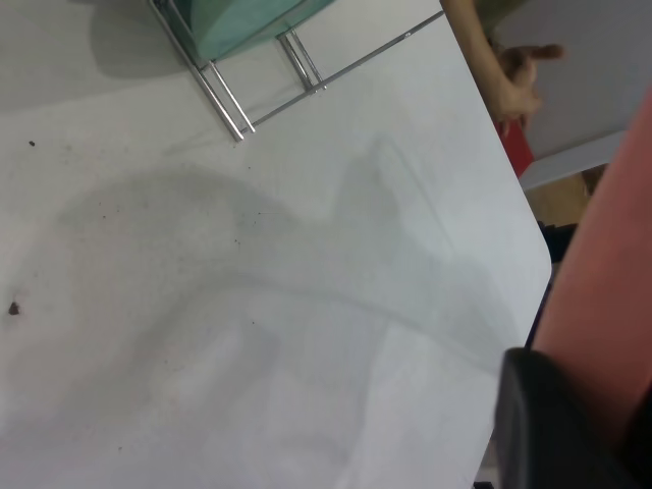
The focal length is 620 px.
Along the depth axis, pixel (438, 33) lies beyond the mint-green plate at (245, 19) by 0.301 m.
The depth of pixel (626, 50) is 1.727 m.
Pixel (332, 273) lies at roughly 0.357 m from the camera.
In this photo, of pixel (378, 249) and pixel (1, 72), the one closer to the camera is pixel (1, 72).
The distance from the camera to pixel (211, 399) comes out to 0.271 m.
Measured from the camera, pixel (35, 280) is 0.225 m away.
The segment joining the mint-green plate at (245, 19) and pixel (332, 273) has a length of 0.148 m.
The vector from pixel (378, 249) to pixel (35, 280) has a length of 0.222 m.
